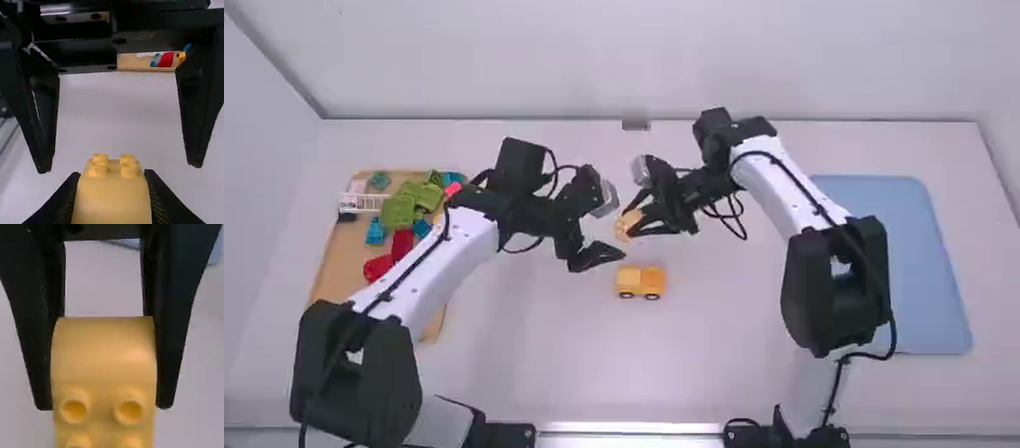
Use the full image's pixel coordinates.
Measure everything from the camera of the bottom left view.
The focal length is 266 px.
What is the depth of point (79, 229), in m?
0.11
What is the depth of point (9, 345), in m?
0.34
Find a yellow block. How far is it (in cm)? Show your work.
Location: (103, 358)
Opposite edges: (52, 393), (155, 393)
Apparent span = 155 - 52 = 103 px
True span ≈ 3.0 cm
Depth = focal length * true span / apparent span = 266 * 3.0 / 103 = 7.7 cm
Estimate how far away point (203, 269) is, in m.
0.07
